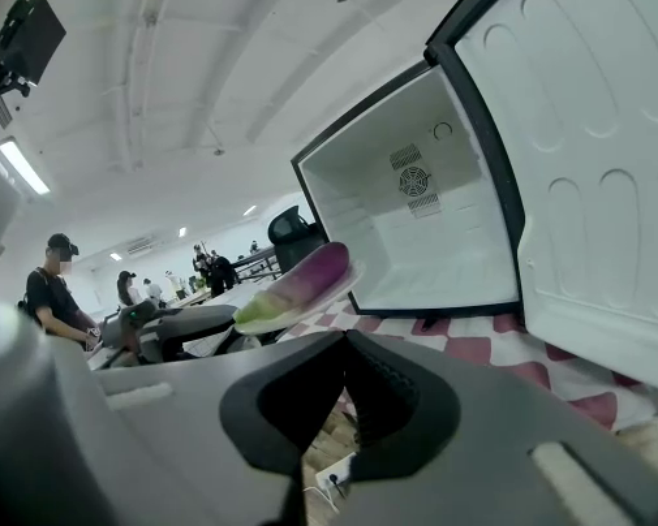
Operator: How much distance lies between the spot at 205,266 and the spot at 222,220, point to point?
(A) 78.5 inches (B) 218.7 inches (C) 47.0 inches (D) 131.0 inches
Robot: A
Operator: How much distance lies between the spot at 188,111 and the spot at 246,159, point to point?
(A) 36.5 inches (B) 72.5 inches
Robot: B
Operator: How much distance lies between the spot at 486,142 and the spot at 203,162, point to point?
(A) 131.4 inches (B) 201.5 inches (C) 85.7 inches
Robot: B
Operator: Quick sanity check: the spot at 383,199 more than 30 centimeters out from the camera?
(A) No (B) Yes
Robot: B
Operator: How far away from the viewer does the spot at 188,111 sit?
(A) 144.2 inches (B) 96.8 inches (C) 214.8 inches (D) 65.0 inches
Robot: B
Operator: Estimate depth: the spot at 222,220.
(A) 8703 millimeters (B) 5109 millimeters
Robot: B
